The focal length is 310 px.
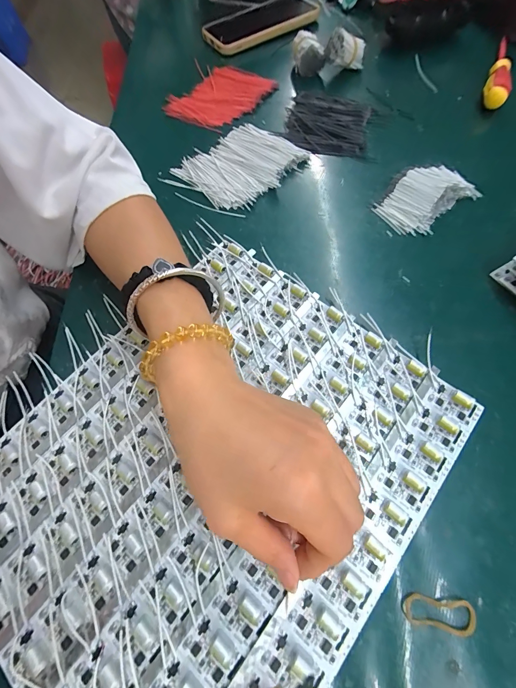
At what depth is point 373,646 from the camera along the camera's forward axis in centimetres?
16.5

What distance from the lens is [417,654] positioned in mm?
164

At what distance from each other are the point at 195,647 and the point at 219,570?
3.6 centimetres

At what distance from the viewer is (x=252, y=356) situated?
238 mm

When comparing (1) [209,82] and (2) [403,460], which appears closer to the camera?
(2) [403,460]

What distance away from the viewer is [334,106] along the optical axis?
37.4cm

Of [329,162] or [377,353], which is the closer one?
[377,353]

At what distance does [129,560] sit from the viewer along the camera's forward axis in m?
0.18

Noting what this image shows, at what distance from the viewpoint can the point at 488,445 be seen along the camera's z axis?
20.9 centimetres

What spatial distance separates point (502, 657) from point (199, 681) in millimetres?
157

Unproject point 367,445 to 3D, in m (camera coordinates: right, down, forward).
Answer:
(0.071, 0.066, 0.203)

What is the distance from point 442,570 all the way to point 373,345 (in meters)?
0.14

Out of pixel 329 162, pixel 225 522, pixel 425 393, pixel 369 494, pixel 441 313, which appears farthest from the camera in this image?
pixel 329 162

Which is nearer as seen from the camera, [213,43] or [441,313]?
[441,313]

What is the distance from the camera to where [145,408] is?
224mm

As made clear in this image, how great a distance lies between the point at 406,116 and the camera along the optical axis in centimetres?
37.9

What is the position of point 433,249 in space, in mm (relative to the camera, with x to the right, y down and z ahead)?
(157, -84, 280)

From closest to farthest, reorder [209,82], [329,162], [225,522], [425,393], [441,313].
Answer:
1. [225,522]
2. [425,393]
3. [441,313]
4. [329,162]
5. [209,82]

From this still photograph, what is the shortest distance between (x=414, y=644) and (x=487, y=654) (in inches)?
1.49

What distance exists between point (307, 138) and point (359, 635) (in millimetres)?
433

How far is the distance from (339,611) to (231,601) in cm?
5.9

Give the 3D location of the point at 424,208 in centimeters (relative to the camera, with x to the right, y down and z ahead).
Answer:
(15.4, -12.5, 29.1)

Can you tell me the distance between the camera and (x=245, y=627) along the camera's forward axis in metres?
0.17
